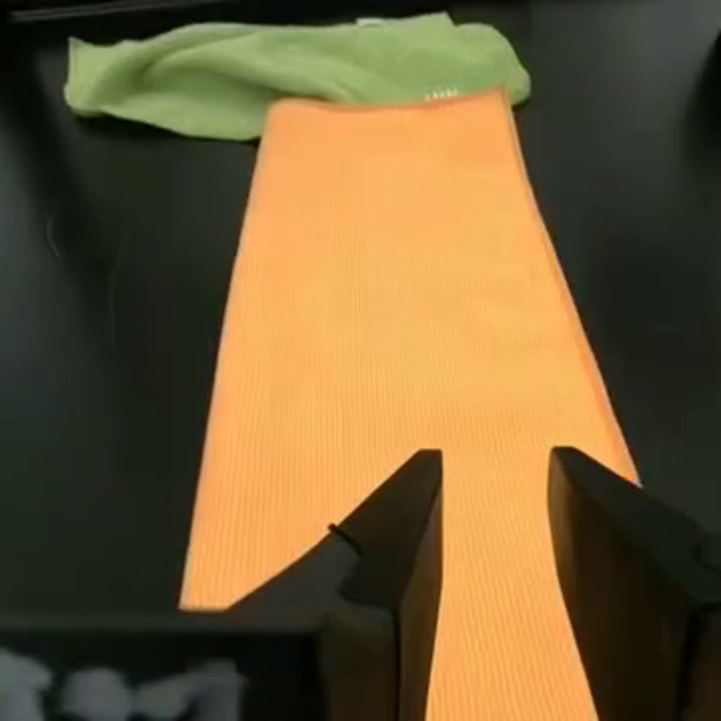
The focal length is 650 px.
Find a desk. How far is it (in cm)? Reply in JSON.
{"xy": [27, 361], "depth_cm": 28.1}
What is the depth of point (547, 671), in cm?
19.1
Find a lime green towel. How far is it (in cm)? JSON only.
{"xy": [289, 73], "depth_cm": 40.8}
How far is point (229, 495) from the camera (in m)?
0.23
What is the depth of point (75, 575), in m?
0.22
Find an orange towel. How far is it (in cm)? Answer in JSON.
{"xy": [379, 319], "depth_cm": 29.4}
